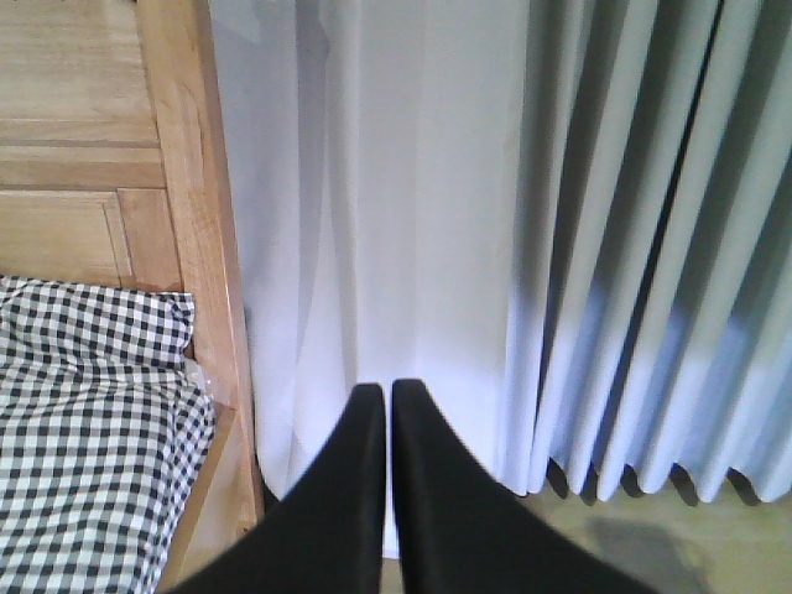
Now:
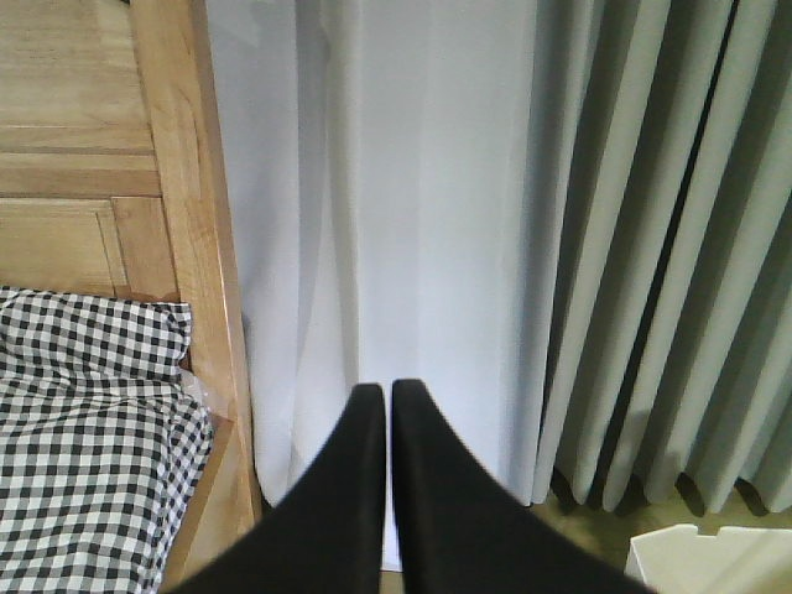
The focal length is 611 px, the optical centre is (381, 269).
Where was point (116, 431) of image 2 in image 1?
[123, 414]
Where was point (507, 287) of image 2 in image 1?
[502, 278]
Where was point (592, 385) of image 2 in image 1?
[585, 376]
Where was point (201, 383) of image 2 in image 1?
[204, 371]
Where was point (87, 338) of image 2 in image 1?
[93, 326]
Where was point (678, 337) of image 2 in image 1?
[670, 328]
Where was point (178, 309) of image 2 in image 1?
[182, 299]
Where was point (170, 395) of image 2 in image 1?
[174, 382]
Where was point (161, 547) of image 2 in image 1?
[166, 527]
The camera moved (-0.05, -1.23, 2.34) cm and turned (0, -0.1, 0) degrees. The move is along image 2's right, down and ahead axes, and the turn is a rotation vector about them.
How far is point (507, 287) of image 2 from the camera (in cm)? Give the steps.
In image 1: (502, 278)
Lens distortion: small
Corrected for the turn = (502, 278) rotated by (0, 0.1, 0) degrees = (503, 278)
Shift in y = 278 - 287 = -9 px, too small to triangulate
Depth by eye ~ 88.3 cm
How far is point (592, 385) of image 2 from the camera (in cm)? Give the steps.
In image 1: (585, 376)
Lens distortion: small
Corrected for the turn = (585, 376) rotated by (0, 0.1, 0) degrees = (586, 376)
Shift in y = 376 - 385 = -9 px, too small to triangulate
Depth by eye ~ 113.6 cm
